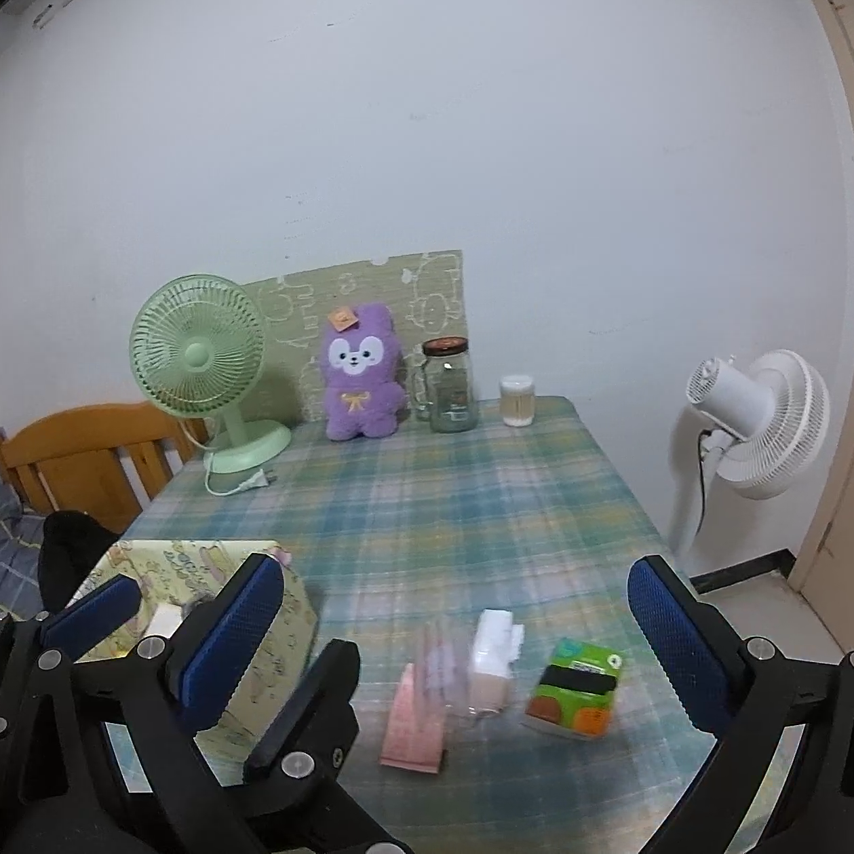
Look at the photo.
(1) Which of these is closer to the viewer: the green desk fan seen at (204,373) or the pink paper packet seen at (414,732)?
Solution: pink paper packet
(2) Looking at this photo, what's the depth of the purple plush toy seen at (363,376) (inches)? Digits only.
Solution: 25.4
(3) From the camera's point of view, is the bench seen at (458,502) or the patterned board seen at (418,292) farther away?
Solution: patterned board
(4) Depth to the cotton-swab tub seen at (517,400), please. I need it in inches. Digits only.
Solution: 25.4
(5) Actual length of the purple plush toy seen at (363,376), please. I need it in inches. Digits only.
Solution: 8.7
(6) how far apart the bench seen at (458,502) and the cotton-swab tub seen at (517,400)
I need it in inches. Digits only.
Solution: 8.7
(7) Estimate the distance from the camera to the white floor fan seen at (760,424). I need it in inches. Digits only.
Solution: 23.2
